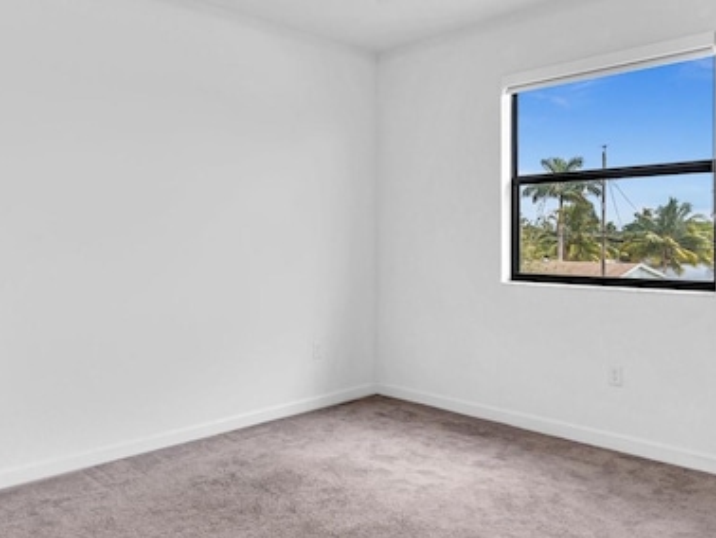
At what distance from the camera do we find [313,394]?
454 cm

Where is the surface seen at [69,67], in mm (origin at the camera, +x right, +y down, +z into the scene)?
(-1445, -1009, 3239)

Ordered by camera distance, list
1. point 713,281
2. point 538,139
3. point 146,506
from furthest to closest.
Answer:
point 538,139, point 713,281, point 146,506

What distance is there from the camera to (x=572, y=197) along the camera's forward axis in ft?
13.3

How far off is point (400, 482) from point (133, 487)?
4.11ft

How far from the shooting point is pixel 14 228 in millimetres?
3088

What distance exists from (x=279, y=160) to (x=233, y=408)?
5.16 ft

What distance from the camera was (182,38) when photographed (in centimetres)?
370

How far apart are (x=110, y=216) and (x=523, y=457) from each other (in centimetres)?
250

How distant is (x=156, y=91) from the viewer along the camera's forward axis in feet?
11.8

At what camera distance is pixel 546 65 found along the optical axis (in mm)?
3934

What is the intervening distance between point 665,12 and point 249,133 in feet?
7.82

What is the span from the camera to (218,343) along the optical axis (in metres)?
3.95

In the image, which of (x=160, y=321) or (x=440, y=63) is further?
(x=440, y=63)

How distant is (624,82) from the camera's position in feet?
12.5

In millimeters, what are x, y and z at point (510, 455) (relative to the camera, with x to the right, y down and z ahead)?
(802, 984, 3627)

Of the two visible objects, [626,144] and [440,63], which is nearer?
[626,144]

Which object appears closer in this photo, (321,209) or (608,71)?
(608,71)

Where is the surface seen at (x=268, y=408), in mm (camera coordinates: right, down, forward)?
(-575, 875, 4241)

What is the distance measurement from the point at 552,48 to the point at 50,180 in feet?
9.41

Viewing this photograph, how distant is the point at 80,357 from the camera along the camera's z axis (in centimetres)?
334

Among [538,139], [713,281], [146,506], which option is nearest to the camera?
[146,506]

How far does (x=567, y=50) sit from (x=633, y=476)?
2320 mm
